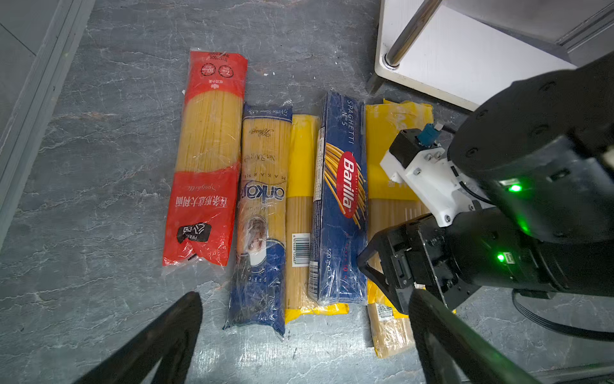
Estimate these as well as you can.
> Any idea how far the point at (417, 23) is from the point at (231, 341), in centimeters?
44.2 centimeters.
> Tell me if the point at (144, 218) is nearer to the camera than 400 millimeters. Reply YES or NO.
YES.
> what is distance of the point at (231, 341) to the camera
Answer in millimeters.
259 millimeters.
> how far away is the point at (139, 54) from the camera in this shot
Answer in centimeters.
32.7 centimeters.
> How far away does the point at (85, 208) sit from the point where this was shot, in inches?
10.3 inches.
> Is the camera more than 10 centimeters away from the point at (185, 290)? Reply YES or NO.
YES.
